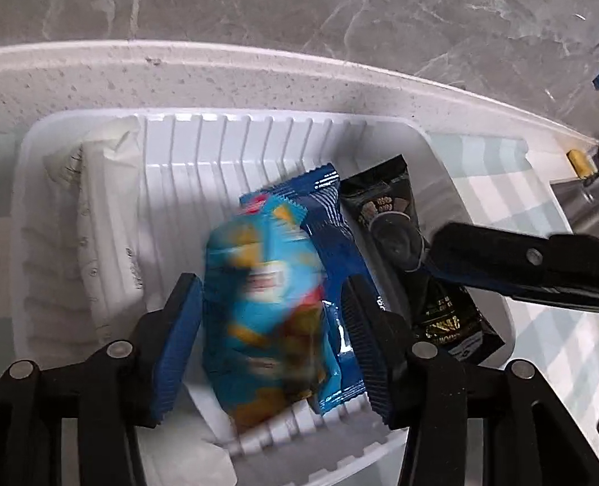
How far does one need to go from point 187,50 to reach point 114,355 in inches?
6.10

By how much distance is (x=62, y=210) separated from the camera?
140mm

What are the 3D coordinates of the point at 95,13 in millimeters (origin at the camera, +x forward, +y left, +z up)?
(119, 97, 107)

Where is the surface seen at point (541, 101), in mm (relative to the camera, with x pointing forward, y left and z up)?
(368, -341, 179)

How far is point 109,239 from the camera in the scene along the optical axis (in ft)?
0.38

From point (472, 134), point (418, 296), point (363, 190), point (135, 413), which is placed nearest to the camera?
point (135, 413)

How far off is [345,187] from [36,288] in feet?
0.62

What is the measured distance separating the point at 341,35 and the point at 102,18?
0.465 feet

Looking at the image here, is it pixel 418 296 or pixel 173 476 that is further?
pixel 418 296

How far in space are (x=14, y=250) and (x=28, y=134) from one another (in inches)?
2.45

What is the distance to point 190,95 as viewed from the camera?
17.7 centimetres

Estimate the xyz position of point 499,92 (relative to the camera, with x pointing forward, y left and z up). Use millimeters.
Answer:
(314, -225, 156)

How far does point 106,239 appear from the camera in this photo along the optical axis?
115 mm

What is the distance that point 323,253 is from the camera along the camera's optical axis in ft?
0.55

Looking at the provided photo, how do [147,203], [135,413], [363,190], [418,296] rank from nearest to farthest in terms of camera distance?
[135,413]
[147,203]
[418,296]
[363,190]

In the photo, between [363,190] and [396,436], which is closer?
[396,436]

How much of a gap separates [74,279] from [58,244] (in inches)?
0.70

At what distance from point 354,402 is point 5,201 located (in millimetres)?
215

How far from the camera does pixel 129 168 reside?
0.14m

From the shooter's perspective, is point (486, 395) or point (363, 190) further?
point (363, 190)

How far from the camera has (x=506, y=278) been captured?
10.8cm

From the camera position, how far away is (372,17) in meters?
0.18

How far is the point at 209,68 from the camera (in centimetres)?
16.6
